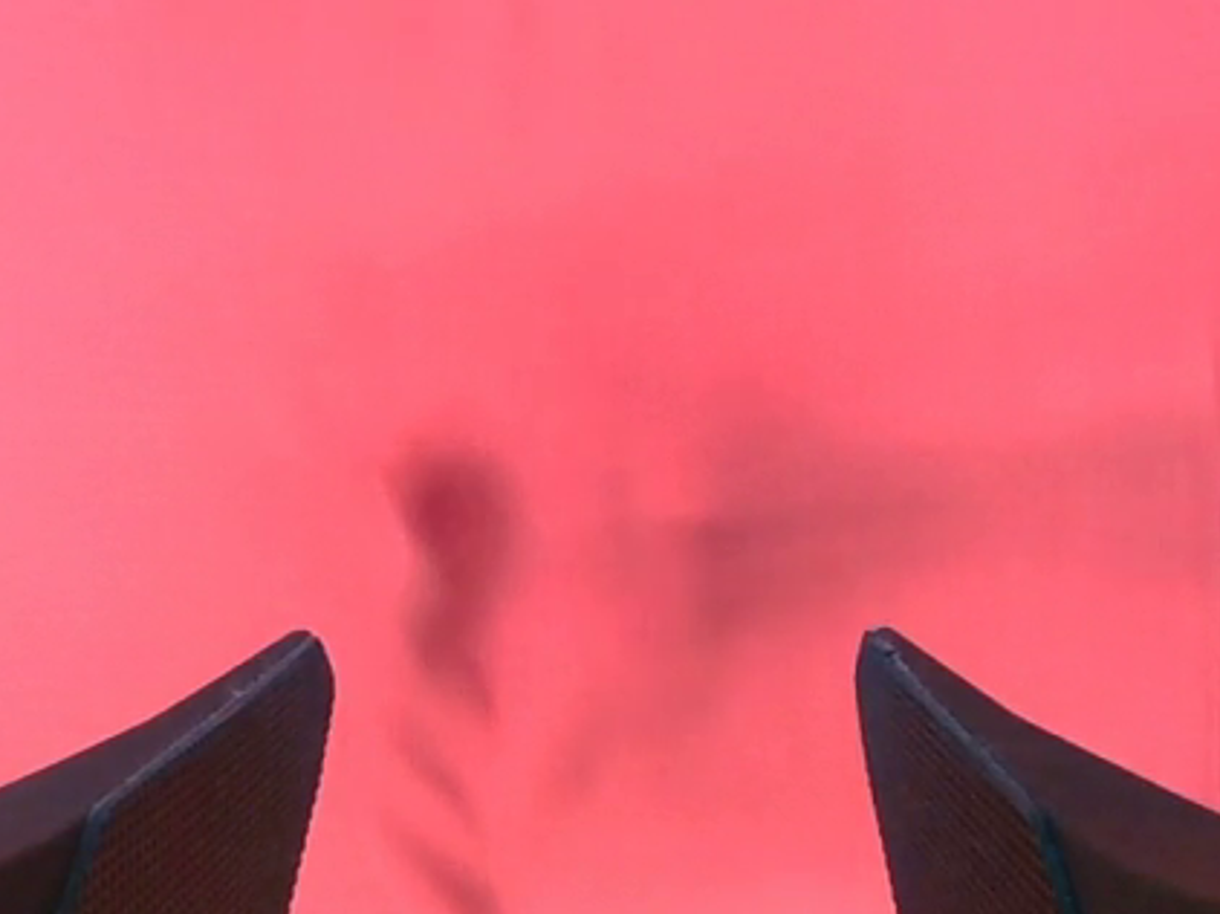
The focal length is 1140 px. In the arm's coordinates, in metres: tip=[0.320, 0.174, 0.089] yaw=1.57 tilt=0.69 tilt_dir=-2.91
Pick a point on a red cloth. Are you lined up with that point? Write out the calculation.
Red cloth: pixel (596, 264)
Spot straight below the gripper: (671, 536)
Gap right in the image ≈ -0.013 m
Gap up in the image ≈ 0.051 m
Image right, in the arm's axes = (cos(yaw), sin(yaw)) = (cos(1.57), sin(1.57)) = (0.001, 1.000)
Image up, in the arm's axes = (-sin(yaw), cos(yaw)) = (-1.000, 0.001)
Move = gap right × image right + gap up × image up = -0.013 × (0.001, 1.000) + 0.051 × (-1.000, 0.001) = (-0.051, -0.013) m
Target = tip + move = (0.320, 0.174) + (-0.051, -0.013) = (0.269, 0.161) m
Length of the move = √((-0.051)² + (-0.013)²) = 0.053 m
Lined up (within 0.02 m)? 0.053 ≥ 0.02, so no
